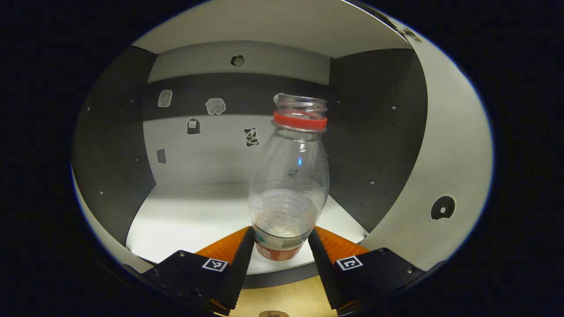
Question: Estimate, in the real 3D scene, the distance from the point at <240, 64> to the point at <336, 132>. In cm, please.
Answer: 30.0 cm

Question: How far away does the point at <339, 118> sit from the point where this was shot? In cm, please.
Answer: 30.5 cm

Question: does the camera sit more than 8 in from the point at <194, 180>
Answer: yes

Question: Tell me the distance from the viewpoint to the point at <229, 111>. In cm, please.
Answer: 28.8 cm

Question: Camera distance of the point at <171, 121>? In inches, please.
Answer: 9.7 in

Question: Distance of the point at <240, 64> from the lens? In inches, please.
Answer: 9.7 in

